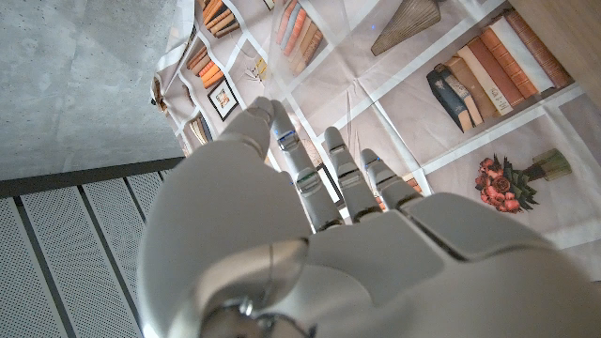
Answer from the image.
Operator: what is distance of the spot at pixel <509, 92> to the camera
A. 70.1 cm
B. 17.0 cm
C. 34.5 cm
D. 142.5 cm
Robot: C.
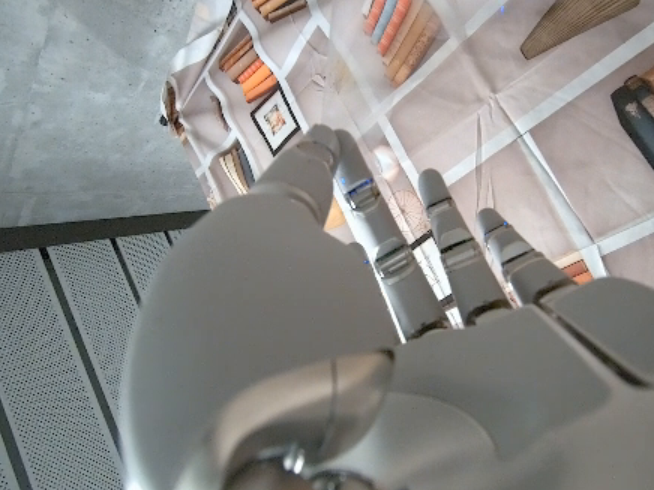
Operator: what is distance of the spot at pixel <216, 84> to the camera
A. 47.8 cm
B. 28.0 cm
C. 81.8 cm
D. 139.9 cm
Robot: C.
